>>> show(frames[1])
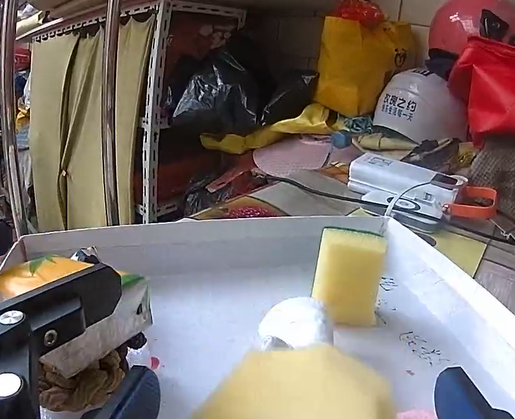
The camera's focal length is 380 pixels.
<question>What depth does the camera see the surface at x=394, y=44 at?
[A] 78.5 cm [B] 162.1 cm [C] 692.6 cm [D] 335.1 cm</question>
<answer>[A]</answer>
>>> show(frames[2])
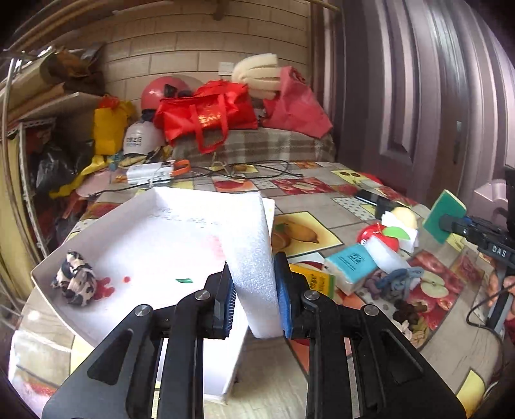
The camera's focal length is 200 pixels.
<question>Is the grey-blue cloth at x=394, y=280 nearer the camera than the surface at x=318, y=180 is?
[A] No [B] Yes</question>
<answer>[B]</answer>
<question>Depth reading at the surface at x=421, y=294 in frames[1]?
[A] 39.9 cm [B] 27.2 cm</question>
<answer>[B]</answer>
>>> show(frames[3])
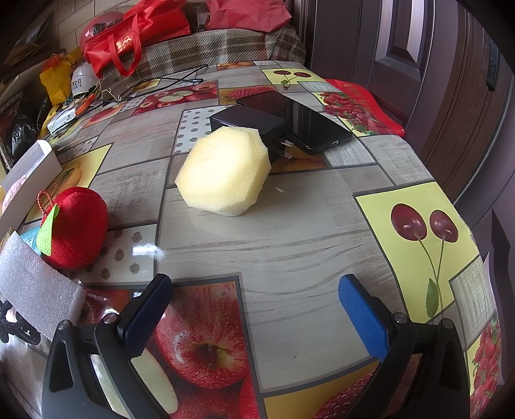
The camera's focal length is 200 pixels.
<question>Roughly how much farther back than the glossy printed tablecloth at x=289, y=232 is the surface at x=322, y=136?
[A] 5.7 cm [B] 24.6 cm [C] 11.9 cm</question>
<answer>[A]</answer>
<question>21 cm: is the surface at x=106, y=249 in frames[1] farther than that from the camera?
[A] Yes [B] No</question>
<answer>[A]</answer>
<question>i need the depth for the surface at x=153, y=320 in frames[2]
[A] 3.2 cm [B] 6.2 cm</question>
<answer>[B]</answer>
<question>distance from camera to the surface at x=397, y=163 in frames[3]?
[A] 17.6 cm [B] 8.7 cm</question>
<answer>[A]</answer>
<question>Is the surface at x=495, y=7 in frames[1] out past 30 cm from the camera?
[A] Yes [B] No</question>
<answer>[A]</answer>
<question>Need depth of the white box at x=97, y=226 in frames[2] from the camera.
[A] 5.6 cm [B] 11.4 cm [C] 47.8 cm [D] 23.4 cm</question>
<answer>[D]</answer>
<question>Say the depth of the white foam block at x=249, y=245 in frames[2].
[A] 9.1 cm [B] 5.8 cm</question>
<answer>[A]</answer>
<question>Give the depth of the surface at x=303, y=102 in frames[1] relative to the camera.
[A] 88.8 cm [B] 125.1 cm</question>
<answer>[A]</answer>
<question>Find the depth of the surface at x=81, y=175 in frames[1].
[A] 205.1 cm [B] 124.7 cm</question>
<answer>[B]</answer>
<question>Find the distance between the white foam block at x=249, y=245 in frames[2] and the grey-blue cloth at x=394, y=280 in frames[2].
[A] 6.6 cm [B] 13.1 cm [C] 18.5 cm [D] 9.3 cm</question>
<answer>[C]</answer>
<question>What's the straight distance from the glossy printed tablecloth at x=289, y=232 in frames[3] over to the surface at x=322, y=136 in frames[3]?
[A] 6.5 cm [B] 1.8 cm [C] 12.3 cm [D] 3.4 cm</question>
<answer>[C]</answer>
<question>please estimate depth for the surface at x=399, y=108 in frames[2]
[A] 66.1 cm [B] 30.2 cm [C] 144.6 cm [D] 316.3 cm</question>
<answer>[A]</answer>
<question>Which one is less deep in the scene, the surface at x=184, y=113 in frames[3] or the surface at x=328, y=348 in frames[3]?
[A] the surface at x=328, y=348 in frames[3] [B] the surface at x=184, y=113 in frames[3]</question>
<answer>[A]</answer>
